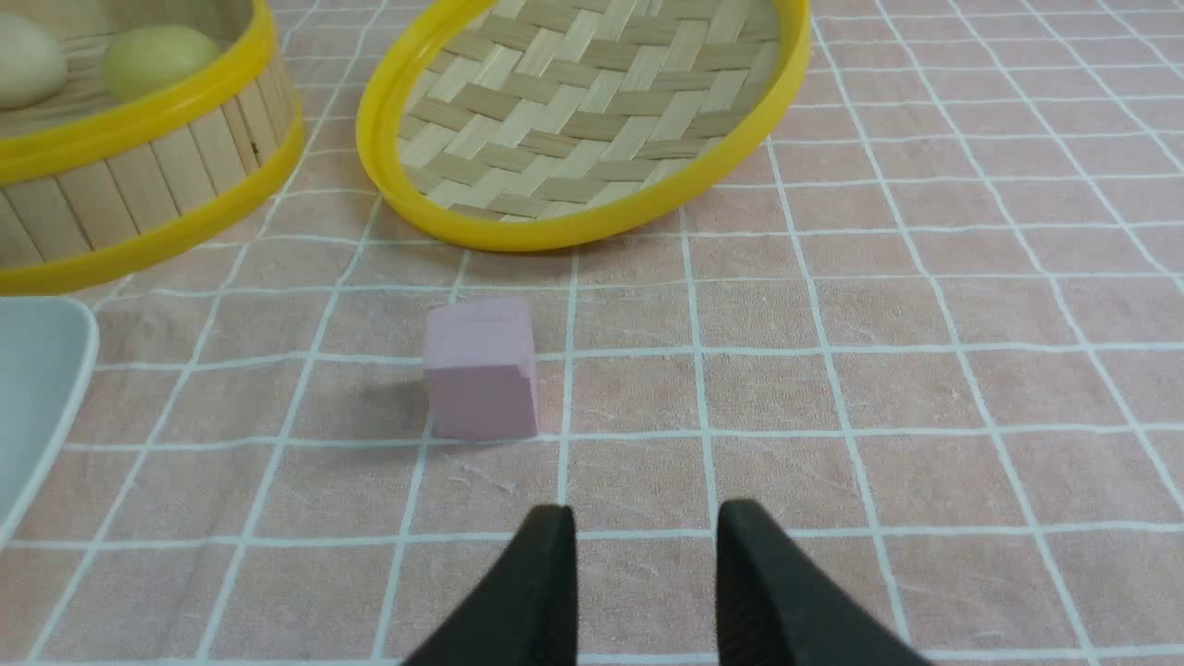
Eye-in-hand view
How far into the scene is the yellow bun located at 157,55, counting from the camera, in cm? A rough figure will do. 39 centimeters.
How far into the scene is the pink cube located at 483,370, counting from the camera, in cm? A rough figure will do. 26 centimeters.
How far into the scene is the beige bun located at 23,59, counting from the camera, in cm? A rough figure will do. 46 centimeters.
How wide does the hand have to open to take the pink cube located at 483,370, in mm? 35 millimeters.
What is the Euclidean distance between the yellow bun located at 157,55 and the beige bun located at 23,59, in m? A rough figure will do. 0.13 meters.
